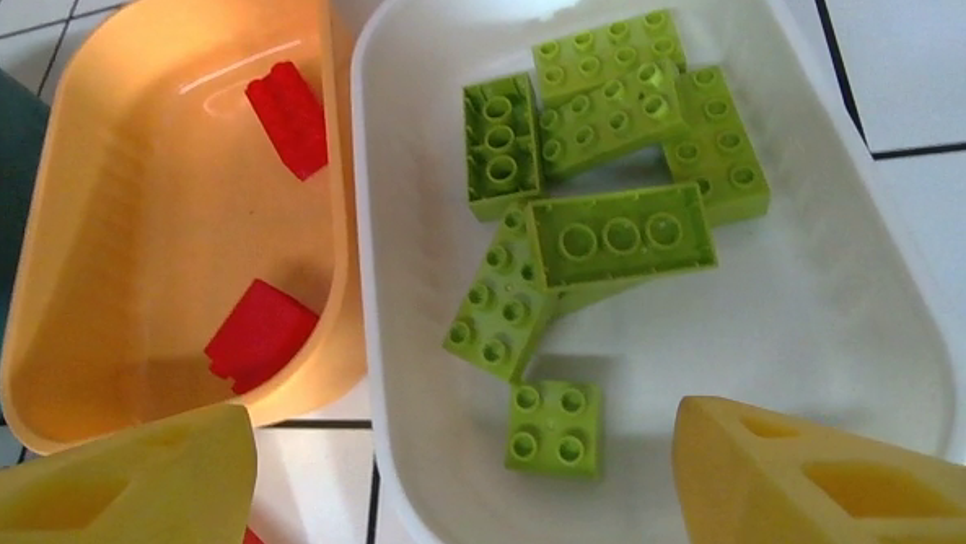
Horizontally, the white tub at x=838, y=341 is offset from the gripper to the right.
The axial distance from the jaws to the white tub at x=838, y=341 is 10.8 centimetres.
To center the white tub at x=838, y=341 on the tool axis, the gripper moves 13.3 centimetres to the right and 7.0 centimetres down.
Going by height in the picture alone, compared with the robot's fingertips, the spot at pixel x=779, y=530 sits lower.
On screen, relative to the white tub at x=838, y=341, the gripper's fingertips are lower.
